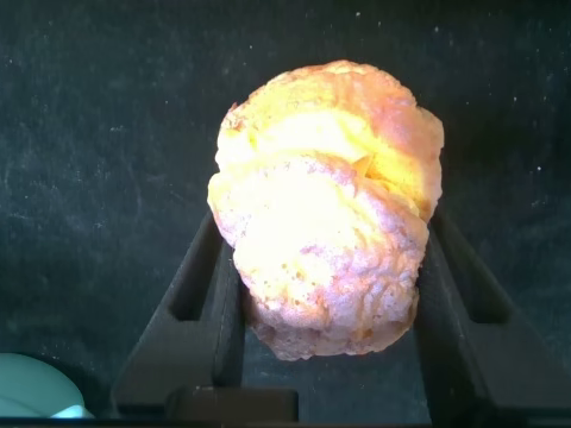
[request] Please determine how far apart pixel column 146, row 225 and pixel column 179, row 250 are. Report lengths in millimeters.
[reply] 14 mm
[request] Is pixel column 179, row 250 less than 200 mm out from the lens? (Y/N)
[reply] Y
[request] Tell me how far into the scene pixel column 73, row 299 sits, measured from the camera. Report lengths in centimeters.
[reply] 15.4 cm
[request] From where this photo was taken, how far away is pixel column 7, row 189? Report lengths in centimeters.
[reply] 13.3 cm
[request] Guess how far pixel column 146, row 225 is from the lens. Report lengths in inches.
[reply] 5.4 in
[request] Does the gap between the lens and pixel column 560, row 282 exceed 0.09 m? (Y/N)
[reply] Y
